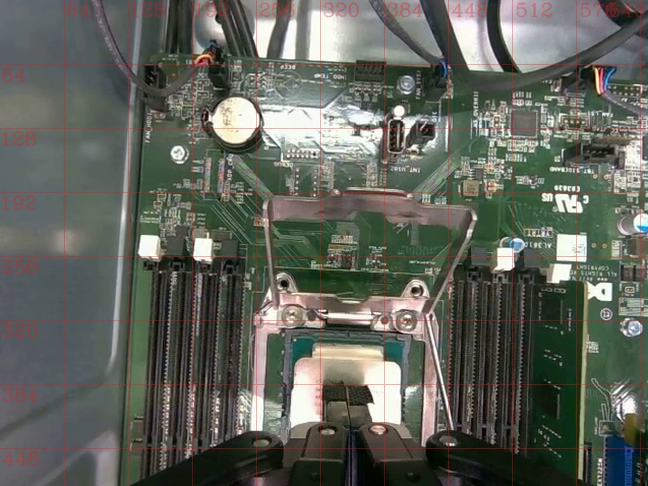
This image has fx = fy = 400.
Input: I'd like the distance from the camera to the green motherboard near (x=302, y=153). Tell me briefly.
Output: The green motherboard near (x=302, y=153) sits about 172 millimeters away.
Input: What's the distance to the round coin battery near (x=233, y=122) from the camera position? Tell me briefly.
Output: The camera is 167 millimeters from the round coin battery near (x=233, y=122).
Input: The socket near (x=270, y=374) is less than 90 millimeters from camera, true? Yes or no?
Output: No.
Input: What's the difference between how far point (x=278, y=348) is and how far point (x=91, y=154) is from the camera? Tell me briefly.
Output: My estimate is 28 millimeters.
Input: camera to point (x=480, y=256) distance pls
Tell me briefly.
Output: That's 154 millimeters.
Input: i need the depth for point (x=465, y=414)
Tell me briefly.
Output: Roughly 166 millimeters.
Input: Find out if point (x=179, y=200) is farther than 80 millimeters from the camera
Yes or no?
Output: Yes.
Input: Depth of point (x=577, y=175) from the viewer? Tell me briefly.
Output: That's 174 millimeters.
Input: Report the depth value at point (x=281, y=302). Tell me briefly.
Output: 166 millimeters from the camera.
